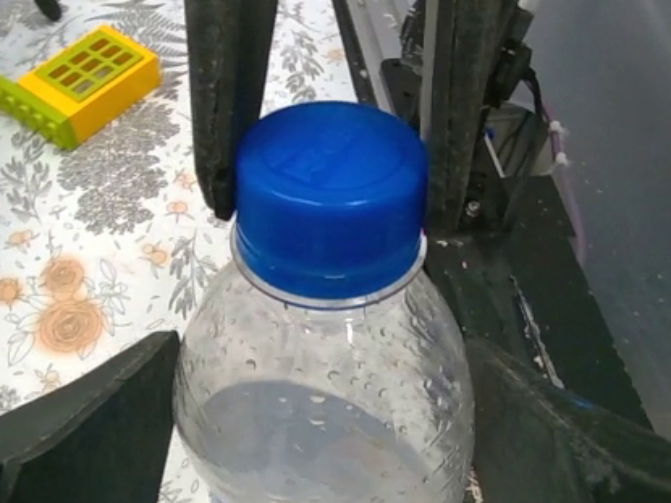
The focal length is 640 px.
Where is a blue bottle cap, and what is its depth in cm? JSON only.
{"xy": [330, 172], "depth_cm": 8.9}
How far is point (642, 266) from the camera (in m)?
0.490
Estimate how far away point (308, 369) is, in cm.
10.7
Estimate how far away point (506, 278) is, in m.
0.476
